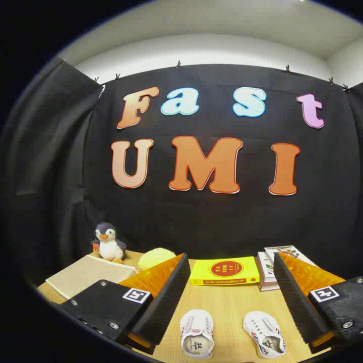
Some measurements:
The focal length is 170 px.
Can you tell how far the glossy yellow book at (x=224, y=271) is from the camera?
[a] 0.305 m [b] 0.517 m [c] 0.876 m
b
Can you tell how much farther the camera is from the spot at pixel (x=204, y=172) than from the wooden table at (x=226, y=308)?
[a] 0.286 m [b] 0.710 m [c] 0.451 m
c
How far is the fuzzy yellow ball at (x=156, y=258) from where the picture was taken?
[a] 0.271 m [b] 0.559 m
b
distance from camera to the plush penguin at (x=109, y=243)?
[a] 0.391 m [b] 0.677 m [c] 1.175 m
b
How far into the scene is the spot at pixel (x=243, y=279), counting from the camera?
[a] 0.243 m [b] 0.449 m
b
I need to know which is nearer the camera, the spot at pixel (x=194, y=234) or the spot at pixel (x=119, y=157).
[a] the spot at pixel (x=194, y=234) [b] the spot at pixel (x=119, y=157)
a
